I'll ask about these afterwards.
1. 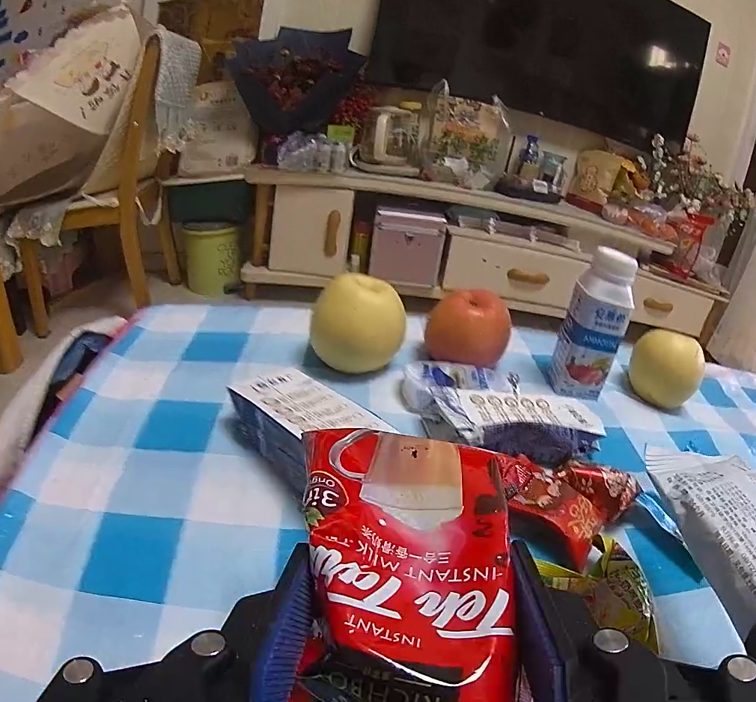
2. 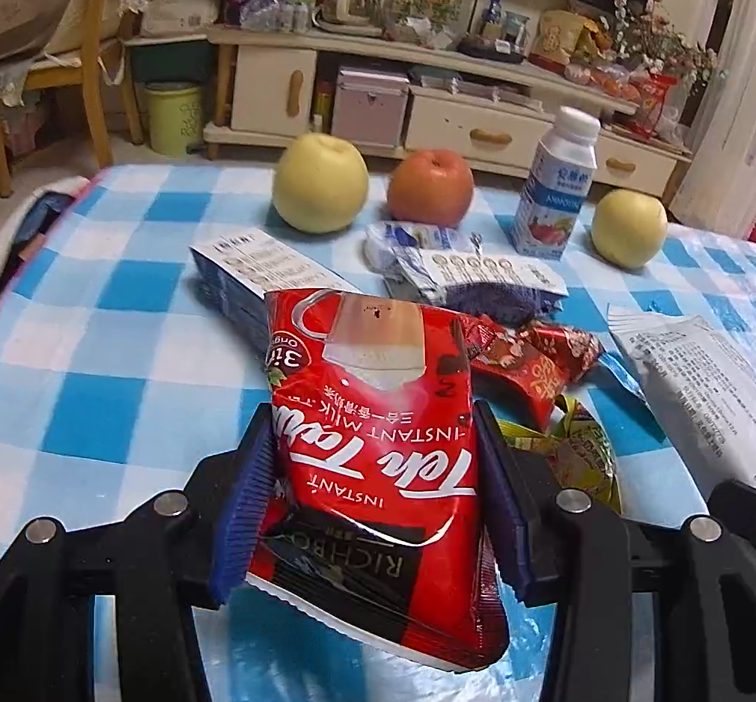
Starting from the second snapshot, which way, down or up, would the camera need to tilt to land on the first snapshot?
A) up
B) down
A
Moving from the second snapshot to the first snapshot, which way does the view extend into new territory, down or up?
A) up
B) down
A
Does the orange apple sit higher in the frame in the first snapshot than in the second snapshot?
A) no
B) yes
A
